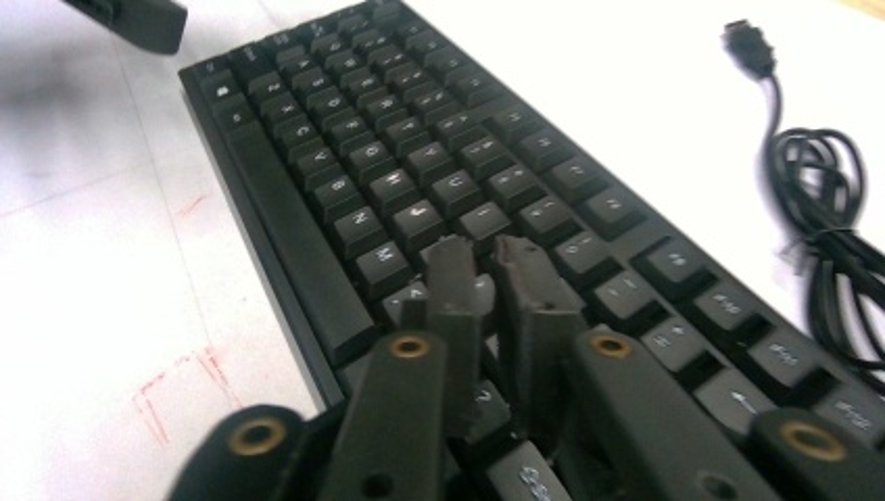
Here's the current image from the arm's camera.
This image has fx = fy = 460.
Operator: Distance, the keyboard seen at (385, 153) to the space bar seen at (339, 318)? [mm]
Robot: around 72 mm
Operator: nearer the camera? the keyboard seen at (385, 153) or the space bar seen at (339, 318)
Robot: the space bar
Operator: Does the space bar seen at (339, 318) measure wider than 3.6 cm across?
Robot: nope
